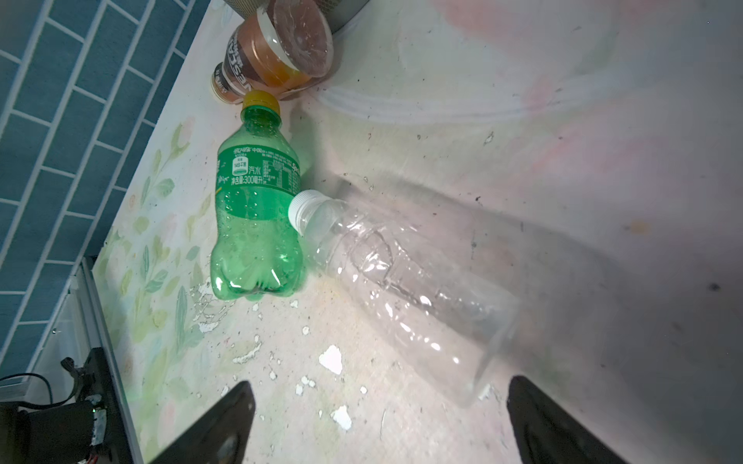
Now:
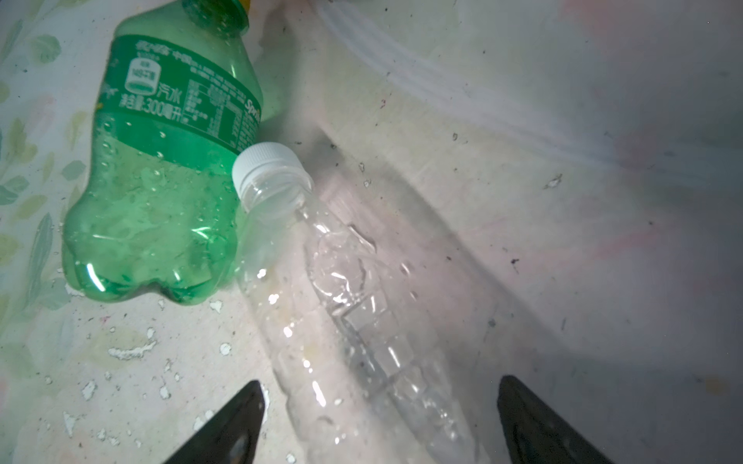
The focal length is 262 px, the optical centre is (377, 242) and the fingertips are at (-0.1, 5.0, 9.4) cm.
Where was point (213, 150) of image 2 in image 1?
[281, 195]
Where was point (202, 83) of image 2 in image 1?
[269, 160]
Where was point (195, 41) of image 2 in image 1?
[261, 139]
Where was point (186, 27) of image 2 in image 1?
[254, 135]
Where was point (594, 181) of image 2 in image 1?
[515, 127]
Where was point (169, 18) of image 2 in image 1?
[244, 133]
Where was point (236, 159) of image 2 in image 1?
[290, 202]
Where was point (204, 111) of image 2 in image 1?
[273, 175]
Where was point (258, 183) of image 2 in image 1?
[304, 215]
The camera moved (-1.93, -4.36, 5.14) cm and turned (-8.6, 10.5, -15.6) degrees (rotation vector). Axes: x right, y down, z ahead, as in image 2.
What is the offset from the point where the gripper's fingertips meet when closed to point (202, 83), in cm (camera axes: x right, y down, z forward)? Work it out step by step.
Same point in image 1: (269, 160)
Lens distortion: small, but non-square pixels can throw off triangulation
Depth ≈ 10.8 cm
Right of the camera ≈ -7.2 cm
Down from the camera ≈ -6.2 cm
From the fingertips = (right, down, depth) - fingertips = (-7.2, -6.2, 10.8) - (-0.1, 5.0, 9.4) = (-7.1, -11.2, 1.4) cm
Would closing now pinch that exact spot? no
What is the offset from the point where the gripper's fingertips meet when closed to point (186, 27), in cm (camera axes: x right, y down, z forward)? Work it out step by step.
Same point in image 1: (254, 135)
Lens distortion: small, but non-square pixels can throw off triangulation
Depth ≈ 11.2 cm
Right of the camera ≈ -8.2 cm
Down from the camera ≈ -8.6 cm
From the fingertips = (right, down, depth) - fingertips = (-8.2, -8.6, 11.2) - (-0.1, 5.0, 9.4) = (-8.1, -13.6, 1.8) cm
Would closing now pinch that exact spot? no
